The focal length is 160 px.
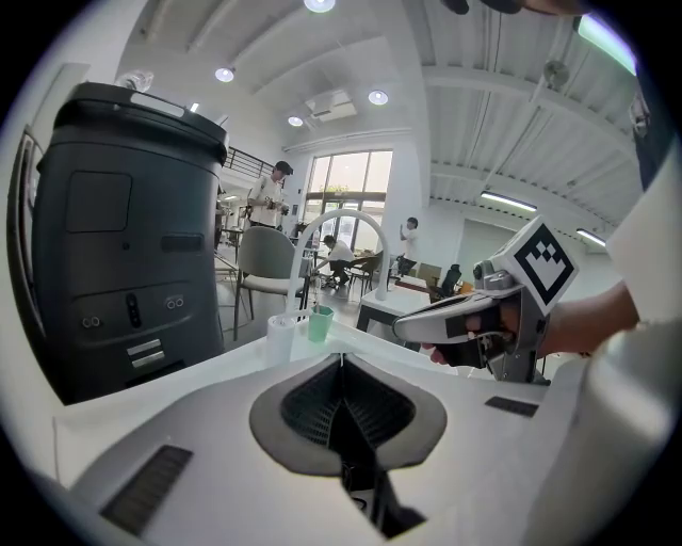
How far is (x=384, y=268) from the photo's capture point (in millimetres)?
355

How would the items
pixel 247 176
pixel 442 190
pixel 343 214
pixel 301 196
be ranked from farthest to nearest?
pixel 301 196, pixel 247 176, pixel 442 190, pixel 343 214

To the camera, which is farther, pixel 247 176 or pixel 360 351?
pixel 247 176

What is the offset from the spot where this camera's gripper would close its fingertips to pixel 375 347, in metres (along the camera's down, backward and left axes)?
(0.160, -0.334, -0.101)

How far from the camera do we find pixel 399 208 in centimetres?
431.1

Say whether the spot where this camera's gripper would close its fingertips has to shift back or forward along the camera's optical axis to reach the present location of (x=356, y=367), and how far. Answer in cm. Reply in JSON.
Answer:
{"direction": "back", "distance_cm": 2.3}

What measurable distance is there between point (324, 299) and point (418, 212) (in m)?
3.655

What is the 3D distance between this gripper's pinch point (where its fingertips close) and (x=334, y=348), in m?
0.391

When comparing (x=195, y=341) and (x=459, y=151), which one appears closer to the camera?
(x=195, y=341)

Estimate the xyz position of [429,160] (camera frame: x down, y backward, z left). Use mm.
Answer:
(-1796, -2027, -1437)

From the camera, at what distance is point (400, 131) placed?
349.8cm

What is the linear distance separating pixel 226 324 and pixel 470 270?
5.330 m

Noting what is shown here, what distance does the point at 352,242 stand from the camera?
17.340 feet

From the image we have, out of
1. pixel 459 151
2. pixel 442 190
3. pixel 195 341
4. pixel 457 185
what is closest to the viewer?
pixel 195 341

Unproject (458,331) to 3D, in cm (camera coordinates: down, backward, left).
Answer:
(5.1, -12.2, -10.9)

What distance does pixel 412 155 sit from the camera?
3.852m

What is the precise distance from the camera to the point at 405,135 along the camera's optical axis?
12.310ft

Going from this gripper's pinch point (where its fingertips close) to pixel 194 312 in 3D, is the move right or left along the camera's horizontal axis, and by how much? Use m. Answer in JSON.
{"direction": "left", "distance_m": 0.440}

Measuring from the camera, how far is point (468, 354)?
0.137 m

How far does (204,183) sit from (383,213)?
15.704 ft

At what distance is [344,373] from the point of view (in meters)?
0.097

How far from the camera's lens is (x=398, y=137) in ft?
12.621

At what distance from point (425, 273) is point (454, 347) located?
15.291 ft

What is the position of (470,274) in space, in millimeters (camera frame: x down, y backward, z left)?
(4, -3773, -3681)

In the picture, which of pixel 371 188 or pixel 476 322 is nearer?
pixel 476 322

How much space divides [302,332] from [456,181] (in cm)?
408.4

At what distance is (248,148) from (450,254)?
725.4cm
